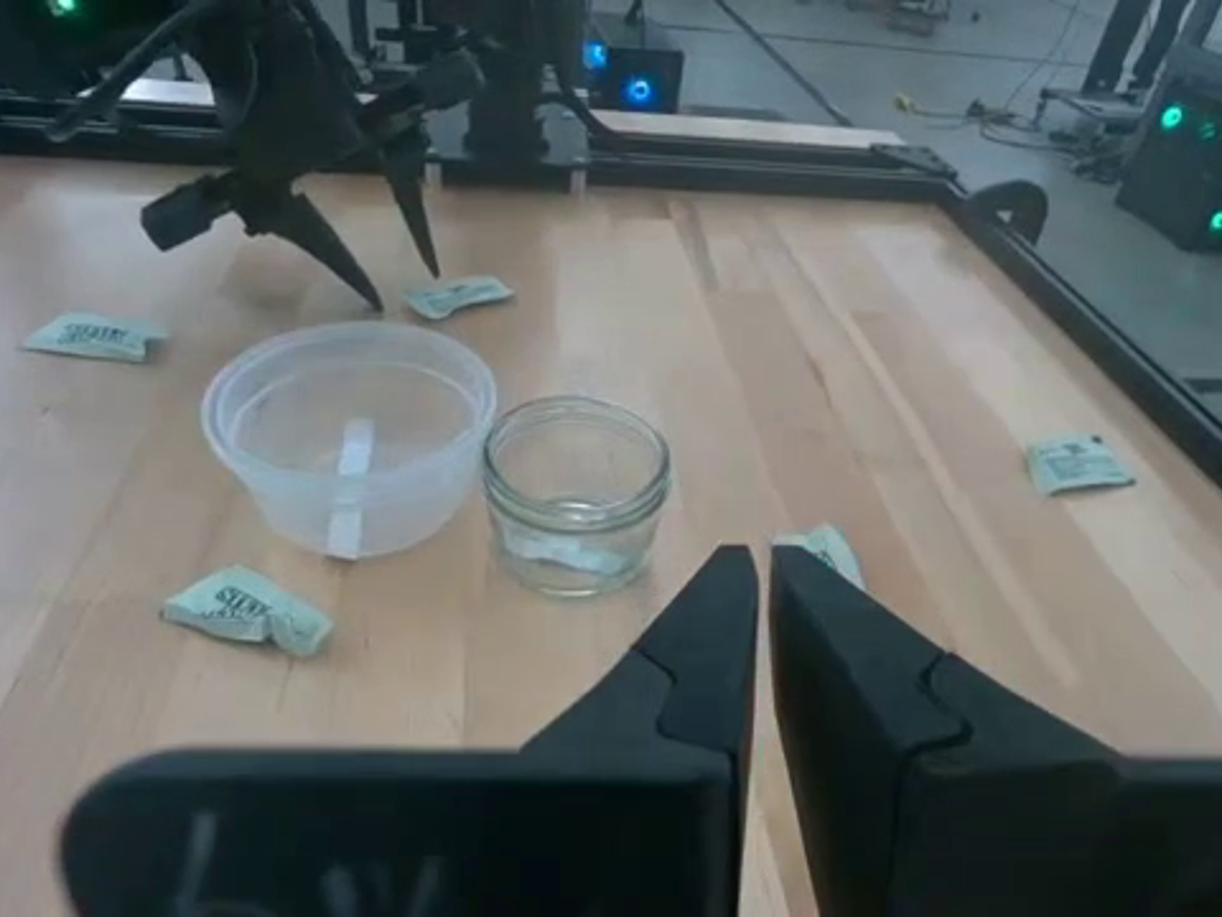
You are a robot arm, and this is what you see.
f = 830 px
Can the hand, opened 15 centimeters, get around the jar?
Yes
Depth reading at the jar? In cm, please.
Approximately 33.9 centimeters
